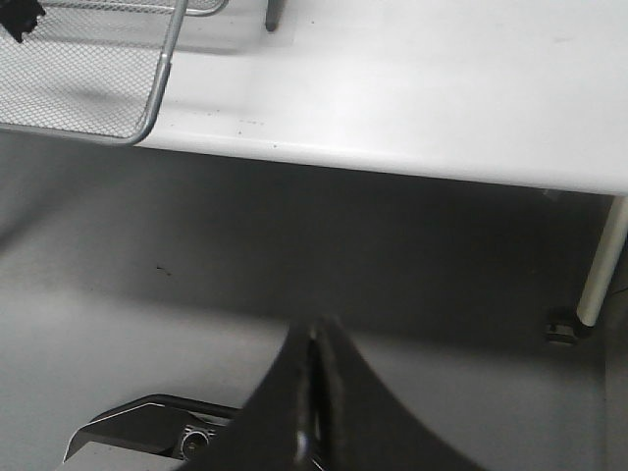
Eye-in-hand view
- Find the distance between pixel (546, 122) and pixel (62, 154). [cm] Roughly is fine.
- 125 cm.
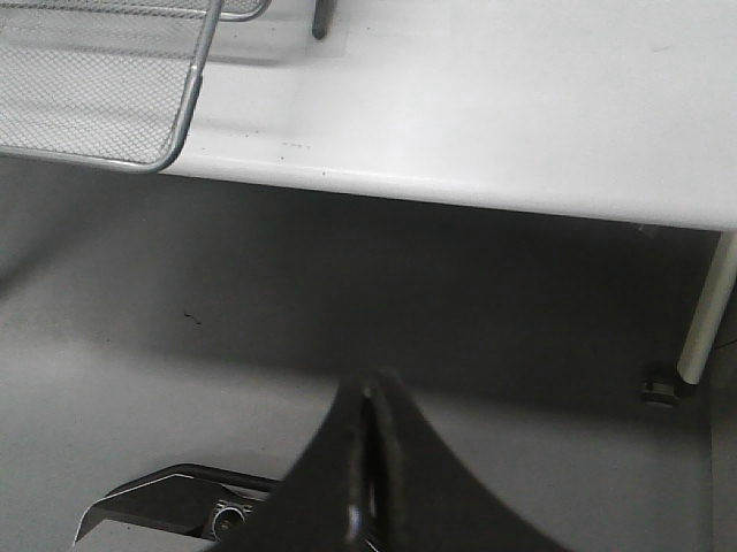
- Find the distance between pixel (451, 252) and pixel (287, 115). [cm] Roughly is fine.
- 78 cm.
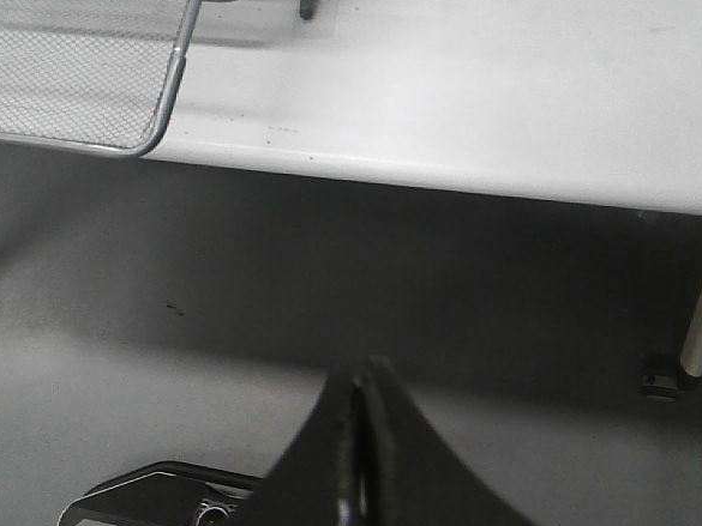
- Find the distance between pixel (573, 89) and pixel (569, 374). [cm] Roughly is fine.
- 78 cm.
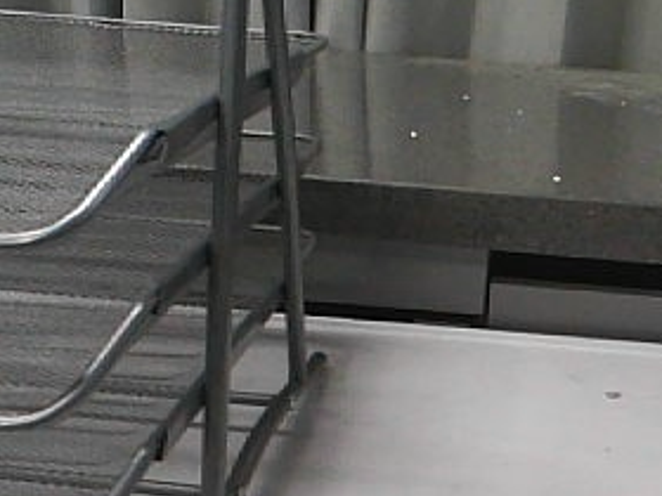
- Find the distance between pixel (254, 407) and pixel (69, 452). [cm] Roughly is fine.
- 10 cm.
